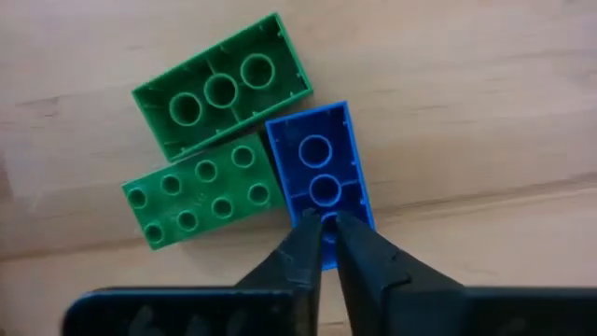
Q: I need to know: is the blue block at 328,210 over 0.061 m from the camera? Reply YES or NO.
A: YES
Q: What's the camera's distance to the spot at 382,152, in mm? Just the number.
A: 132
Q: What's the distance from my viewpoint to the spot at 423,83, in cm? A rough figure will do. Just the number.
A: 13
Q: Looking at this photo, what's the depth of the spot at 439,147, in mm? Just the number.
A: 130
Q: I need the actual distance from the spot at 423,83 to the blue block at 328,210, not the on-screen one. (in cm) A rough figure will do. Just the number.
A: 7
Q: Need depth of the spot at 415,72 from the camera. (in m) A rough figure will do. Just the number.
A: 0.13
